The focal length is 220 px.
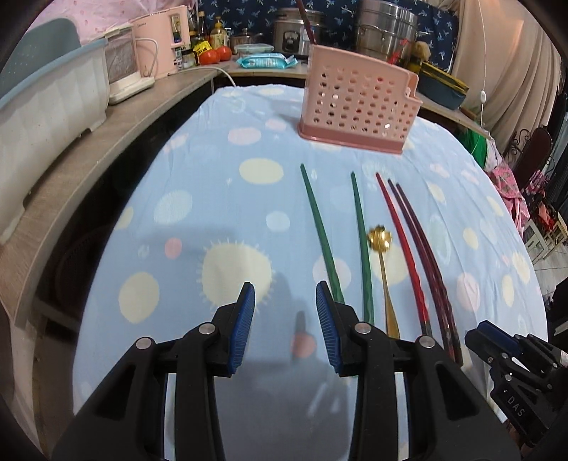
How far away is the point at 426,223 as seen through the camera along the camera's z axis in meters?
0.230

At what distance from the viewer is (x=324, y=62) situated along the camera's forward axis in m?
0.218

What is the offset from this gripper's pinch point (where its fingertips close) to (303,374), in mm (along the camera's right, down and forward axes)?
(14, 71, 4)

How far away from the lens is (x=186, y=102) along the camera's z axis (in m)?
0.399

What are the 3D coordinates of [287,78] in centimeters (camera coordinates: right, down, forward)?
(1.0, -48.4, 57.8)

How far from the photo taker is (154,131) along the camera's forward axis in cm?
31.9

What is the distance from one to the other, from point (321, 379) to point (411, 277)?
0.129m

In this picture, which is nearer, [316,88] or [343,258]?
[343,258]

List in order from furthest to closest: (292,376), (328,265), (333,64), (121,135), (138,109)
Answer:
(138,109) → (121,135) → (333,64) → (328,265) → (292,376)

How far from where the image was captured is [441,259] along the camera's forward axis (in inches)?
7.92

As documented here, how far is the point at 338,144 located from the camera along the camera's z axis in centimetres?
30.9

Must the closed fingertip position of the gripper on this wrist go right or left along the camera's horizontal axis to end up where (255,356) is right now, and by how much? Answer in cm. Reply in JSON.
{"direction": "left", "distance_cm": 2.1}

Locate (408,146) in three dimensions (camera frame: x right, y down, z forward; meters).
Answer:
(0.237, -0.161, 0.348)

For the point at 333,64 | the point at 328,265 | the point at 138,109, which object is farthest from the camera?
the point at 138,109

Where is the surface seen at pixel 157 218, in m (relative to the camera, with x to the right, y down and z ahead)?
(-0.136, -0.012, 0.206)

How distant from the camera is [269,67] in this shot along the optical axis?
580mm

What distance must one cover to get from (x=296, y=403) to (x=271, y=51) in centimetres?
97.6

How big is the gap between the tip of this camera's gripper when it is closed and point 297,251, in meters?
0.070

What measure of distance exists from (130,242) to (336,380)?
229 millimetres

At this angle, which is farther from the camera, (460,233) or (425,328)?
(460,233)

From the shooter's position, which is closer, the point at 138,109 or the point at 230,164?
the point at 230,164

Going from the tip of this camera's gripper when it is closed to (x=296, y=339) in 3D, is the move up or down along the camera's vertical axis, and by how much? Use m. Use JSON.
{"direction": "down", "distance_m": 0.048}

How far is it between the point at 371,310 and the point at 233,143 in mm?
274

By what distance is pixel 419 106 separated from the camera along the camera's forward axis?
255 mm

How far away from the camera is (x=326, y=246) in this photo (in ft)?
0.659

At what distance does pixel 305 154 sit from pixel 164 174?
19.2 centimetres

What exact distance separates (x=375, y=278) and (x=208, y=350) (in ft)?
0.532
